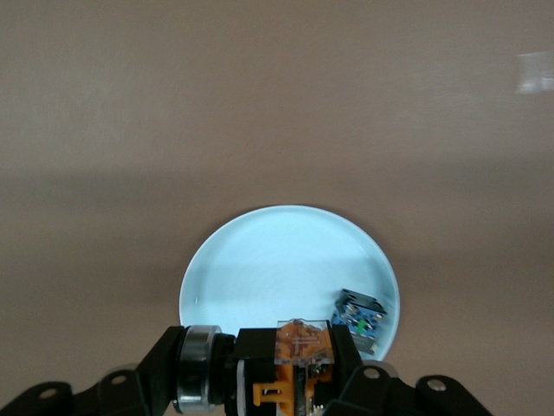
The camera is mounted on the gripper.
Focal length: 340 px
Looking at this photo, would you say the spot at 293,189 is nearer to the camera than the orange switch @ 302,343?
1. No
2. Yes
1.
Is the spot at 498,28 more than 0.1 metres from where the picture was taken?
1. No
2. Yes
2.
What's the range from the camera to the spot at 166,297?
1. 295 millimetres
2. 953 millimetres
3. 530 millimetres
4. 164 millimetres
1.
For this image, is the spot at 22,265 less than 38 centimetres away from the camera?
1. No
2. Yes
2.
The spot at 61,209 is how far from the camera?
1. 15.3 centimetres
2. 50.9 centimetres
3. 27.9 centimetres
3.
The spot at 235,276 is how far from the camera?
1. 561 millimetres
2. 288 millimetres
2.
